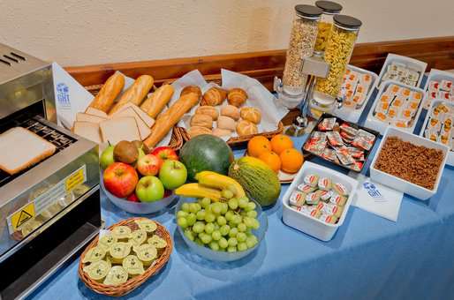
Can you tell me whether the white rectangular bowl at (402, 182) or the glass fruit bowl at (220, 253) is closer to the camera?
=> That's the glass fruit bowl.
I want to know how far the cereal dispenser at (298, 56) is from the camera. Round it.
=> 225 centimeters from the camera.
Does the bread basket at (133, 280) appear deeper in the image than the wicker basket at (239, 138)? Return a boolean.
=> False
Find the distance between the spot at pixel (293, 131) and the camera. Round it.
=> 239 centimeters.
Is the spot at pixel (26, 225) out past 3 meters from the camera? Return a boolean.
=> False
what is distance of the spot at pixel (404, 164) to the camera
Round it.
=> I'd say 223 centimeters.
